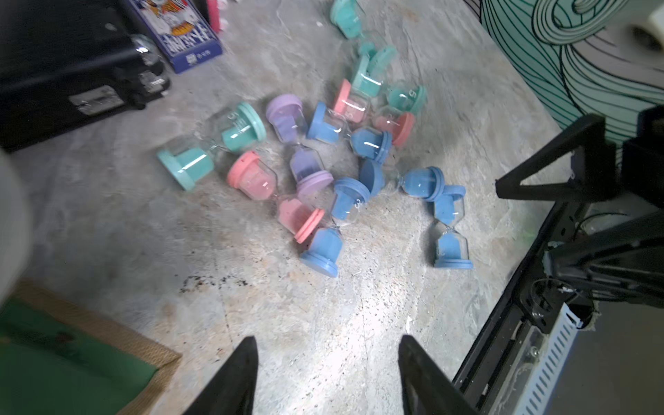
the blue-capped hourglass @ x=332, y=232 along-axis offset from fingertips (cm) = 16
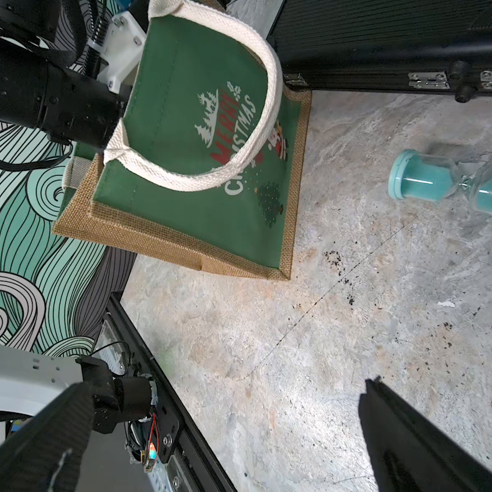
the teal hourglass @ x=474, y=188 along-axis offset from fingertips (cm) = 16
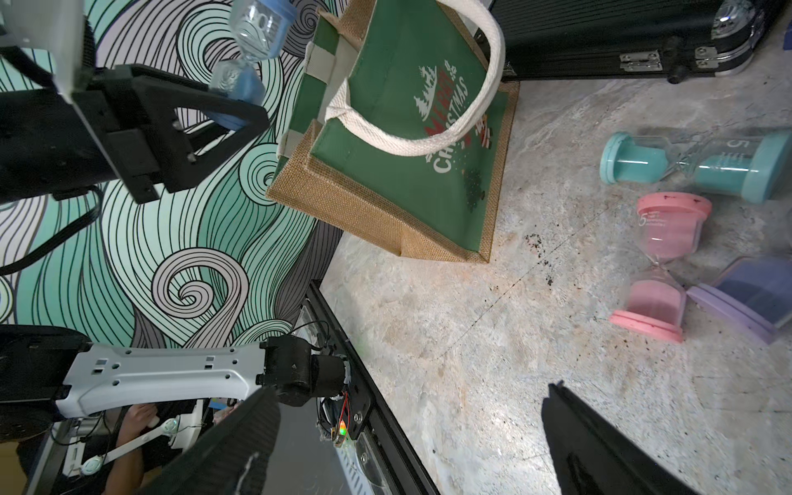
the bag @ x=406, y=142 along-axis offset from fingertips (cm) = 17
